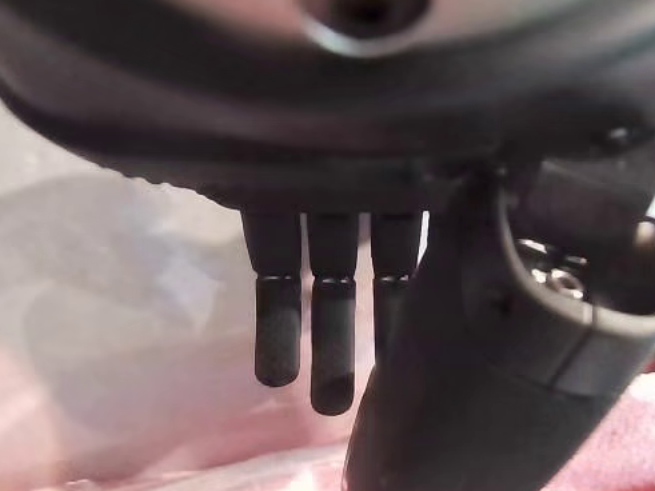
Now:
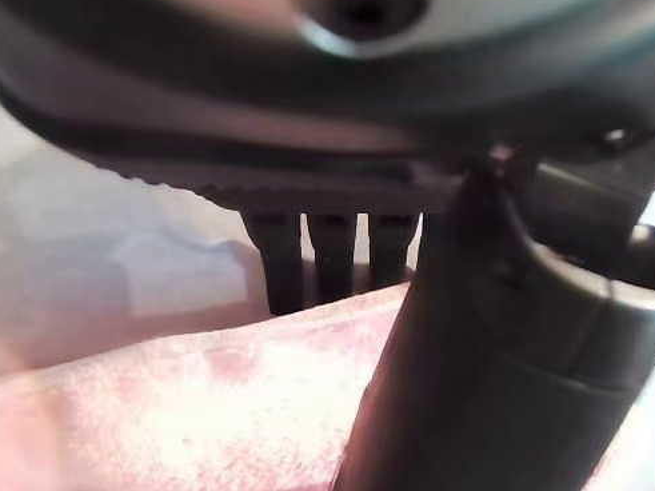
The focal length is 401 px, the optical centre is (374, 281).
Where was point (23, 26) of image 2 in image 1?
on the gripper
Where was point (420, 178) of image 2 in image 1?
on the gripper
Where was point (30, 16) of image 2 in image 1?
on the gripper
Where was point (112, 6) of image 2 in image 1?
on the gripper
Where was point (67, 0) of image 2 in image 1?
on the gripper
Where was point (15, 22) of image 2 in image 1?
on the gripper
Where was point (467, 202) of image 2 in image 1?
on the gripper
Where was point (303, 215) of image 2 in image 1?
on the gripper
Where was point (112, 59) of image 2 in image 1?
on the gripper
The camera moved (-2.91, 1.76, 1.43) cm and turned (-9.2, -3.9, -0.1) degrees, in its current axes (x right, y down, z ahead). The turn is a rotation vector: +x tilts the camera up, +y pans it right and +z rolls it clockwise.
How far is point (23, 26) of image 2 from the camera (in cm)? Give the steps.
Match in image 1: it moves with the camera, so can't triangulate
Depth by eye ≈ 4.2 cm
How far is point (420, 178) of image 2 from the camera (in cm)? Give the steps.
Match in image 1: it moves with the camera, so can't triangulate
Depth by eye ≈ 6.4 cm
